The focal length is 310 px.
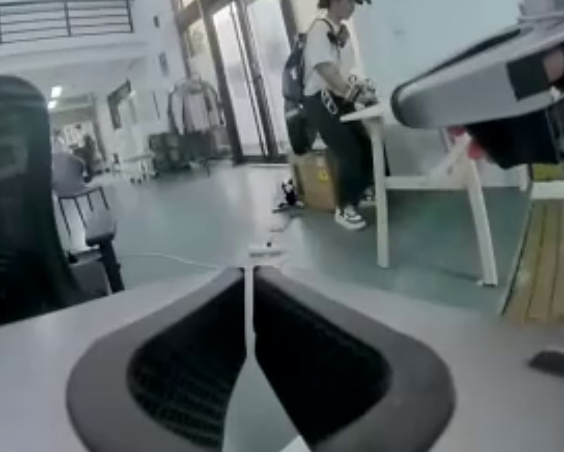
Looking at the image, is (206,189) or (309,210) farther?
(206,189)

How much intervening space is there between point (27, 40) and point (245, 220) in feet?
15.105

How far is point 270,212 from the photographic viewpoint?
2.560 meters

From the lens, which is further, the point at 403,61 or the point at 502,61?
the point at 403,61

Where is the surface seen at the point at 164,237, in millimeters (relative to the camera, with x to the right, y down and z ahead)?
(-902, 118, 2402)

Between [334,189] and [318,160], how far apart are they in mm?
256

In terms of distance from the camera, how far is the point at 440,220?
186.6cm

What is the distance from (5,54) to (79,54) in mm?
1231

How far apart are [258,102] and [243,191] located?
1.348 metres

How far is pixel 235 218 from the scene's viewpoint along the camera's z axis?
8.386 feet

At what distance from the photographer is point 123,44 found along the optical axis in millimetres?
4419

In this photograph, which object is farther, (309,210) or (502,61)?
(309,210)

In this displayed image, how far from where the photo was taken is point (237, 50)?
3667 mm

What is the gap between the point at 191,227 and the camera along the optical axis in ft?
8.283

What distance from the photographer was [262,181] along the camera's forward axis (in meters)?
3.467

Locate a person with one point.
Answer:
[334,92]

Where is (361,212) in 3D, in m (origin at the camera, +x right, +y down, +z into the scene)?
(0.558, -0.081, 2.222)

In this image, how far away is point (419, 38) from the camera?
1881 millimetres
